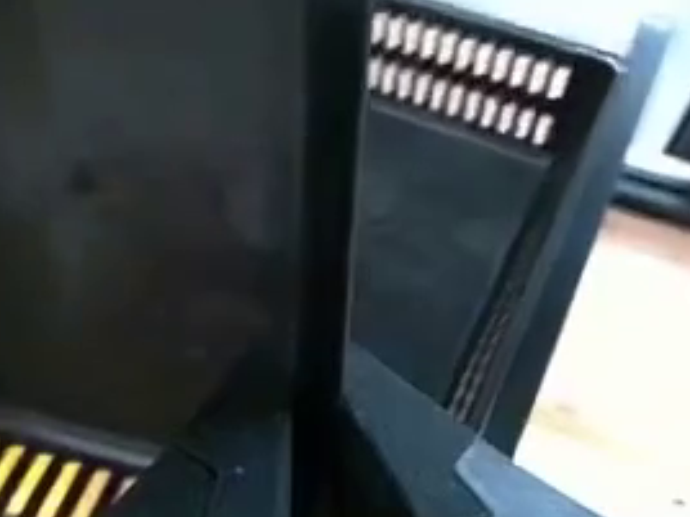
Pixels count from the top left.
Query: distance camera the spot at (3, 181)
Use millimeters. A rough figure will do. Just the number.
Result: 166
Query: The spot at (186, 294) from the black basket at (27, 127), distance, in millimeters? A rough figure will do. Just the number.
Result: 47
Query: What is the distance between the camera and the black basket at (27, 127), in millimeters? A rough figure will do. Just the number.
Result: 159
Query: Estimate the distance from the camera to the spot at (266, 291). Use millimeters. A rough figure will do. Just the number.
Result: 169
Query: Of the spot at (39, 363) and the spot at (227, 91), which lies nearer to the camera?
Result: spot at (227, 91)
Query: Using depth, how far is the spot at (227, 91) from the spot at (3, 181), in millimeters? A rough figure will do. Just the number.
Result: 54
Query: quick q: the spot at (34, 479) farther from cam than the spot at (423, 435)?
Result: yep
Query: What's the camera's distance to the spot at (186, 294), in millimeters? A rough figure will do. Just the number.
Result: 173
